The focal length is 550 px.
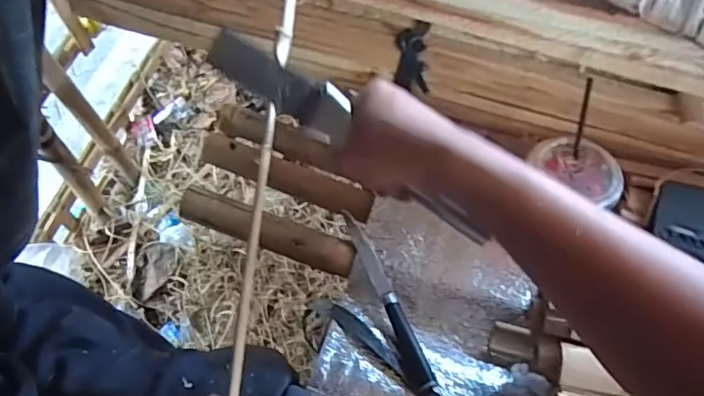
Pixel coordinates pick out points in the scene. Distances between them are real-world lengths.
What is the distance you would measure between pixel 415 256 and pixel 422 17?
0.944ft

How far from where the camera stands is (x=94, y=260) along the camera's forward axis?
44.00 inches

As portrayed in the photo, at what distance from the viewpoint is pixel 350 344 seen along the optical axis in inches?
23.73

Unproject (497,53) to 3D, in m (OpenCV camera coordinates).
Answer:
(0.164, -0.167, 0.696)

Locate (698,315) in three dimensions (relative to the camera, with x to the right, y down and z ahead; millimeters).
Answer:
(188, 66, 337)

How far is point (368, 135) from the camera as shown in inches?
16.48

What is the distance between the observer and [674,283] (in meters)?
0.343

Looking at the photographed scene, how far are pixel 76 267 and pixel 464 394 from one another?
859 millimetres

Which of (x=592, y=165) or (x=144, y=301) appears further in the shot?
(x=144, y=301)

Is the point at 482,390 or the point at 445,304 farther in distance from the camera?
the point at 445,304

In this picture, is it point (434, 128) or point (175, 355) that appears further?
point (175, 355)

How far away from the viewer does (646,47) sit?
648 mm

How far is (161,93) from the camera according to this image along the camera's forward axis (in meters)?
1.329

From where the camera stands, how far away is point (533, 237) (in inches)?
15.01

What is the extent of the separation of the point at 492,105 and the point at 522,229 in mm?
357

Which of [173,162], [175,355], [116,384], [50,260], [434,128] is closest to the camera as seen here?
[434,128]

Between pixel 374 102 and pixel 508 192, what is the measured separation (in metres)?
0.118

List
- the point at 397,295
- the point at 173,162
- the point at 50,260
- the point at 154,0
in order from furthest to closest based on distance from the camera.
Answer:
1. the point at 173,162
2. the point at 50,260
3. the point at 154,0
4. the point at 397,295

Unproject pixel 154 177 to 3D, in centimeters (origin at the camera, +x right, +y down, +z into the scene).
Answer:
(-46.8, -5.0, 125.5)

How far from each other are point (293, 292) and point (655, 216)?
70.4cm

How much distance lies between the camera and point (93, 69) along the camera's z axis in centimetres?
150.8

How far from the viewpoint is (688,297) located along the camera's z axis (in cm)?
33.9

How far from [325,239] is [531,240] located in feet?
1.077
